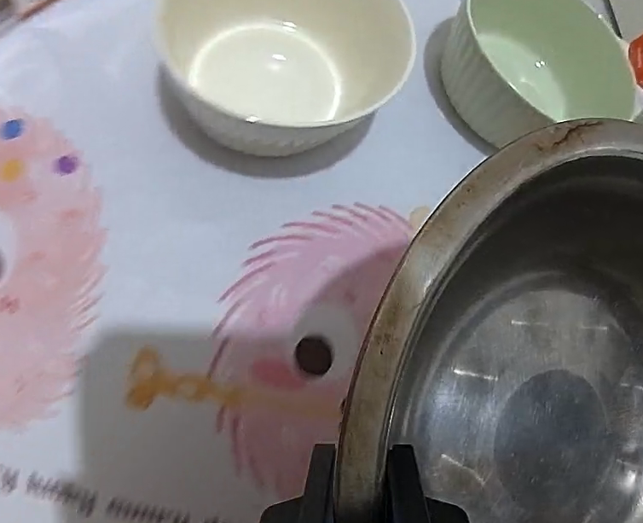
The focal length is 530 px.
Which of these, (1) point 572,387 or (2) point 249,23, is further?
(2) point 249,23

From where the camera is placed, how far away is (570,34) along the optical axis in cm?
28.2

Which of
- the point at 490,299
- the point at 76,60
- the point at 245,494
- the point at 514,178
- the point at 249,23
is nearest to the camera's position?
the point at 514,178

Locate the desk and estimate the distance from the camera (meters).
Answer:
(63,495), 0.181 meters

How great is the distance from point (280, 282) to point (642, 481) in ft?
0.577

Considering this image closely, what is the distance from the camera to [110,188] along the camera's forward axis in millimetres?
220

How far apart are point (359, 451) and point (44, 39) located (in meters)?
0.251

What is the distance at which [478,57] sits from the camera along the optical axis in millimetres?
241

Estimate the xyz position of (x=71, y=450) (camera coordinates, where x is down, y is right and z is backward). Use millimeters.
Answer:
(75, -105, -188)

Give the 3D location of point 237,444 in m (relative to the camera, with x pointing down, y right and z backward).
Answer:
(0.076, -0.036, -0.207)

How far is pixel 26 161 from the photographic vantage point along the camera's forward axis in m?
0.212

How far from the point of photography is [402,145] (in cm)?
26.5

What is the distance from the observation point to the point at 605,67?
0.284m

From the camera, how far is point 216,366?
214mm

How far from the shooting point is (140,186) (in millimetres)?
224

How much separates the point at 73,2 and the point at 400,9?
0.171 meters

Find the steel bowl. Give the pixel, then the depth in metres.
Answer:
[584,409], 0.160 metres

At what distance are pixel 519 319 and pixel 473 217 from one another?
6.6 cm
